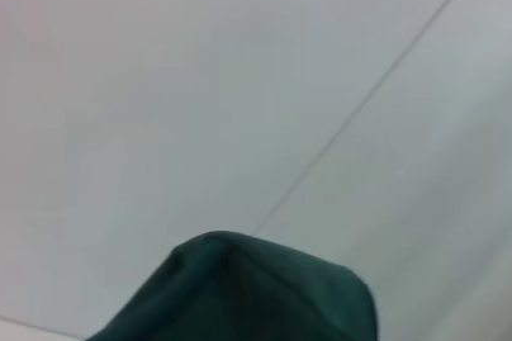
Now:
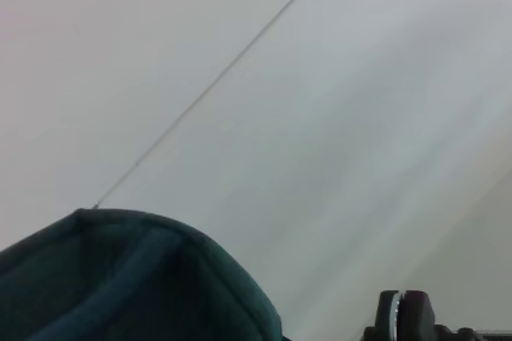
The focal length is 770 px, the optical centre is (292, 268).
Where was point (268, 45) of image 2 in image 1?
[404, 80]
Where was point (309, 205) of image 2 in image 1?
[448, 224]
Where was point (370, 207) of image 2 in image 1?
[509, 219]
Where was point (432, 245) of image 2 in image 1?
out of view
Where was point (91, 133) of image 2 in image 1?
[247, 181]
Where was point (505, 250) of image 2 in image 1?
out of view
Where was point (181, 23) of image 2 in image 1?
[324, 73]
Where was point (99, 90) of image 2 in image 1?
[253, 142]
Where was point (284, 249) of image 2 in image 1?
[424, 267]
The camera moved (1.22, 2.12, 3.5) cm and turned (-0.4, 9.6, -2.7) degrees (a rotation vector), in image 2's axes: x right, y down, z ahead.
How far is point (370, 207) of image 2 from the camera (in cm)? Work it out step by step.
Match in image 1: (509, 219)
Lens distortion: small
With the camera's turn undone = (509, 219) rotated by (0.4, -9.6, 2.7) degrees = (377, 222)
Disparity in y = 222 − 207 = 15 px
Pixels from centre = 222 − 268 = -46 px
Depth = (focal length × move down − pixels from centre × move ahead) / disparity = (770 × 2.12 − (-46) × 3.5) / 15 = (1632.4 − (-161)) / 15 = 1793.4 / 15 = 119.6 cm
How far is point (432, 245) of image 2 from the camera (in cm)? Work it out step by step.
Match in image 1: out of view, so can't triangulate
Depth by eye ≈ 167.3 cm
